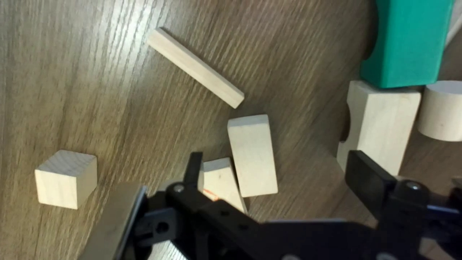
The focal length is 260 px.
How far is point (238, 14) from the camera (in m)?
0.160
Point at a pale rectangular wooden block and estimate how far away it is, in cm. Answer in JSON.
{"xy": [161, 40], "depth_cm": 15.8}
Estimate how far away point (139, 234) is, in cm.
10.6
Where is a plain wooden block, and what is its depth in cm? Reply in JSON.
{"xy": [66, 178], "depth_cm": 18.2}
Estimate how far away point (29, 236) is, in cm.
24.9
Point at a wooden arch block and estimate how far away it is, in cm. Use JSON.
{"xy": [382, 107], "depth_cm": 15.1}
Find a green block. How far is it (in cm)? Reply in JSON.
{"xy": [403, 62], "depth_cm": 14.1}
